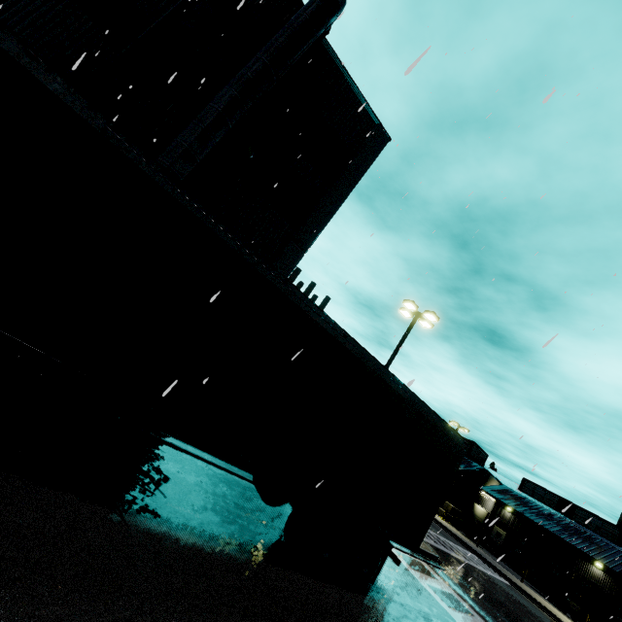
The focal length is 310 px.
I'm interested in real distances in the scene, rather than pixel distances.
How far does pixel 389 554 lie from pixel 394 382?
448 cm

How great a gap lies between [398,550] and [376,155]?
1683 centimetres

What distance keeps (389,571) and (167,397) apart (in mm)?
8646

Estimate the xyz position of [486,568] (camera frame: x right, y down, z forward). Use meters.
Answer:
(12.76, 18.70, 22.62)

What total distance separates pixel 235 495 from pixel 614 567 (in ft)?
141

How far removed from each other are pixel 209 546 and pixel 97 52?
12610 millimetres

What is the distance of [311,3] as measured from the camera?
11133 mm

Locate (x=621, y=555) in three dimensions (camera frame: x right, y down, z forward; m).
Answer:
(32.11, 25.27, 32.16)

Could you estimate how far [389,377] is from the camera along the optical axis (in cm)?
641

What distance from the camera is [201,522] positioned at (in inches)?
204

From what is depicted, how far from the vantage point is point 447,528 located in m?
27.9

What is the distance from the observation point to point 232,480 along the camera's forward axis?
7609mm

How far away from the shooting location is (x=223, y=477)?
7.40 m

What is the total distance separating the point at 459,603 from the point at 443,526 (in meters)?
21.5

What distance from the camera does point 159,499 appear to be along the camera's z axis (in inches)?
198

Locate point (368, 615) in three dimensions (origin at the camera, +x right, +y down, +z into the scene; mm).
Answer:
(1095, 5771, 5891)

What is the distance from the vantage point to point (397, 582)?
27.8 ft

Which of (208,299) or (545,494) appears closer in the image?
(208,299)

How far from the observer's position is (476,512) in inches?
1625
